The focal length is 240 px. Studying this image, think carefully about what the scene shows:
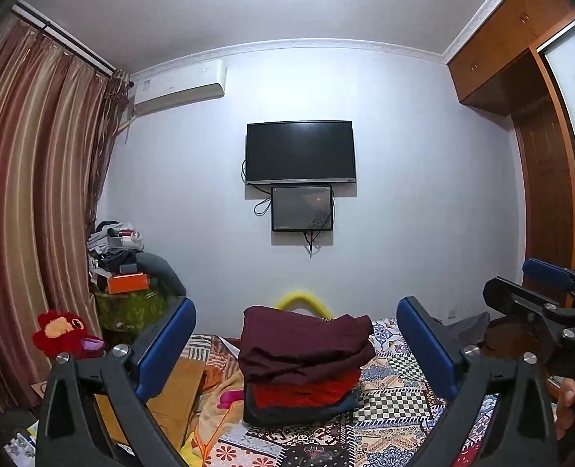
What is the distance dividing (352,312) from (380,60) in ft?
6.612

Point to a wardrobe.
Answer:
(548,196)

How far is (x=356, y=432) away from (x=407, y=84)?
214.7 centimetres

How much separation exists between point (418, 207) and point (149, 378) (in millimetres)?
1796

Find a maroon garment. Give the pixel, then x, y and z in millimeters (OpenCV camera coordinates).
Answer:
(304, 347), at (31, 223, 438)

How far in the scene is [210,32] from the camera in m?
1.299

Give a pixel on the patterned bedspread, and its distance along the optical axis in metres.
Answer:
(394,405), 0.434 metres

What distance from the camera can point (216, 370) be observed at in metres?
0.902

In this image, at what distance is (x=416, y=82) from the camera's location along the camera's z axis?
1.495 metres

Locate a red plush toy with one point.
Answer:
(63, 333)

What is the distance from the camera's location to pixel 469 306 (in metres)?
1.546

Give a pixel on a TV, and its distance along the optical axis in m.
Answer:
(299, 152), 1.521 m

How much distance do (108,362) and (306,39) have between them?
2.195 meters

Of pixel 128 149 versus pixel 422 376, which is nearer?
pixel 422 376

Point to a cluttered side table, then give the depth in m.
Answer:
(126,287), 1.210 m

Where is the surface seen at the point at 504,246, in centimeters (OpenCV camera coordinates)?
(191.7, 12.3, 149.5)

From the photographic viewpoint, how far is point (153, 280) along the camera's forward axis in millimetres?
1428

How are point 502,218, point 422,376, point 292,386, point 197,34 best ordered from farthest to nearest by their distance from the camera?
point 502,218
point 197,34
point 422,376
point 292,386

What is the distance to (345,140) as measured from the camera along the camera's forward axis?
1.500 m

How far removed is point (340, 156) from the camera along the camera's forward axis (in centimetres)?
150.7

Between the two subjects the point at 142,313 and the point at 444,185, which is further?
the point at 444,185

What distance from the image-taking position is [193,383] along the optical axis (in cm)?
68.7

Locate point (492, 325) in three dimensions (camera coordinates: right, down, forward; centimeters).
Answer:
(187.7, 85.9, 150.7)
